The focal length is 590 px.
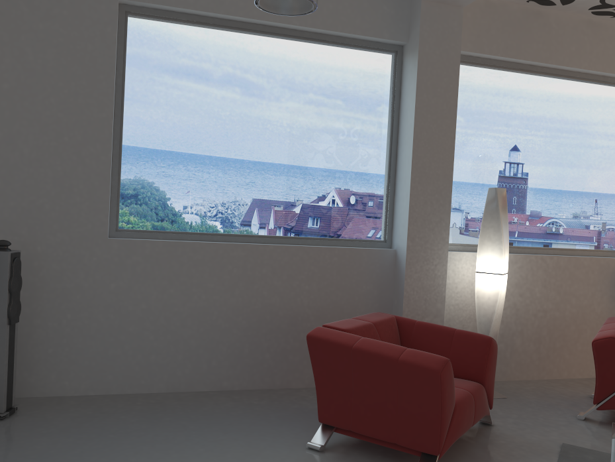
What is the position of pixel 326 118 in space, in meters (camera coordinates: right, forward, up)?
(0.17, 5.06, 0.97)

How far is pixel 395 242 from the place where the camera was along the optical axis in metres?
5.17

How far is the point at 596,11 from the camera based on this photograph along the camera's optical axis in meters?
5.48

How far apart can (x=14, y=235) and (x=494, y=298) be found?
3.81 metres

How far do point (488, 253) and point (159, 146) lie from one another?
2848mm

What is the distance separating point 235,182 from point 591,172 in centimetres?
359

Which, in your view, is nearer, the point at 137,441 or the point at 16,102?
the point at 137,441

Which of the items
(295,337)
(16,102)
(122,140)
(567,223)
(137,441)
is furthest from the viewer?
(567,223)

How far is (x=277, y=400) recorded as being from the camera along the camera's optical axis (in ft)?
15.1

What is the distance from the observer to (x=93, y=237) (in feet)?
14.6

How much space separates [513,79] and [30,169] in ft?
14.1

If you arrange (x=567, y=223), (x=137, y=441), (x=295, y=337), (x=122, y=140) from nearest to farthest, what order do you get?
(x=137, y=441), (x=122, y=140), (x=295, y=337), (x=567, y=223)

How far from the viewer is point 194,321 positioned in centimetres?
468

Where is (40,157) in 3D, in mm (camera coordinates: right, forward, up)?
(-1958, 4307, 538)

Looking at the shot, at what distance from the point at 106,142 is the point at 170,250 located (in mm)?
949

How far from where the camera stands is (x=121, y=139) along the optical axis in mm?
4572

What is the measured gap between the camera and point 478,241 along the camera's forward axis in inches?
197

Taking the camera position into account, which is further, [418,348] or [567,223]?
[567,223]

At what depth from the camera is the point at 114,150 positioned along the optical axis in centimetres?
455

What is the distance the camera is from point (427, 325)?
14.2ft

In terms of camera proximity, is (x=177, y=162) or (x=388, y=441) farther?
(x=177, y=162)

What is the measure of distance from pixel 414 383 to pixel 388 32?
10.1 ft

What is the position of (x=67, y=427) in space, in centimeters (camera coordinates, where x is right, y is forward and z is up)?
(-155, 380, -127)
